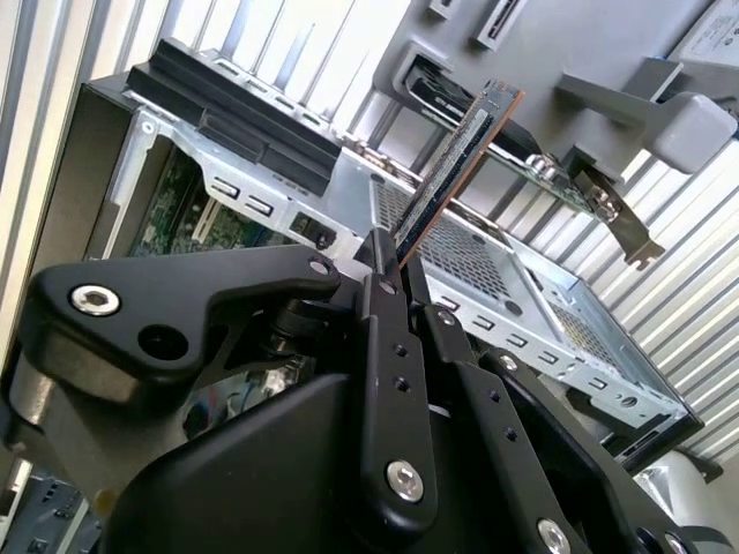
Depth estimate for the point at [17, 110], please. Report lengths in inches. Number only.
12.8
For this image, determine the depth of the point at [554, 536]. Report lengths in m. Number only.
0.064
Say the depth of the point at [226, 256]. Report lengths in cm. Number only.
9.4
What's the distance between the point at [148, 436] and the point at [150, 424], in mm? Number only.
2
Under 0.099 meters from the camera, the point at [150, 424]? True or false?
true
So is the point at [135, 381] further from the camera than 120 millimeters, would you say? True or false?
false
